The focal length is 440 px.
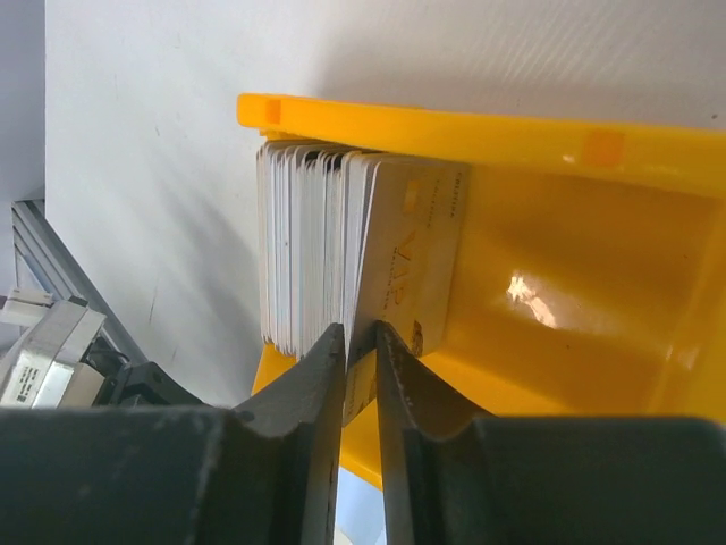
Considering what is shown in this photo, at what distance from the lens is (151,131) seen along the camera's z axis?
1.016 feet

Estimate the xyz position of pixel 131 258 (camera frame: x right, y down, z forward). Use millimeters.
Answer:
(-203, -18, 383)

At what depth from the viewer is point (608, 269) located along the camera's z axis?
15.4 cm

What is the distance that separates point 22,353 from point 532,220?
218 millimetres

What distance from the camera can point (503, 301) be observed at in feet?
0.600

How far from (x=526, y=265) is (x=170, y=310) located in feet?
0.975

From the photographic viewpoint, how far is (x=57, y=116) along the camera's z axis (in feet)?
1.313

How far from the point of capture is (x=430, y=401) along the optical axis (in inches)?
3.22

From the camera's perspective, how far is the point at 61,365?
193mm

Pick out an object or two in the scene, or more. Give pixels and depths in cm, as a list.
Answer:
- outermost card (408, 251): 15.4 cm
- yellow bin (454, 126): 9.7 cm

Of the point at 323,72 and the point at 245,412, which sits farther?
the point at 323,72

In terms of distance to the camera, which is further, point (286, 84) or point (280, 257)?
point (286, 84)

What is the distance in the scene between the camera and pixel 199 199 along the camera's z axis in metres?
0.296

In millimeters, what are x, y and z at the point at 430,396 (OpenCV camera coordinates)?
(13, 22, 84)

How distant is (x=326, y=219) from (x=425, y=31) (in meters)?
0.087

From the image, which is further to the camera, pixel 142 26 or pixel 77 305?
pixel 142 26

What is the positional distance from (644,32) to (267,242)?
0.145 m

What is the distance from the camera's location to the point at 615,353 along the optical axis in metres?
0.159
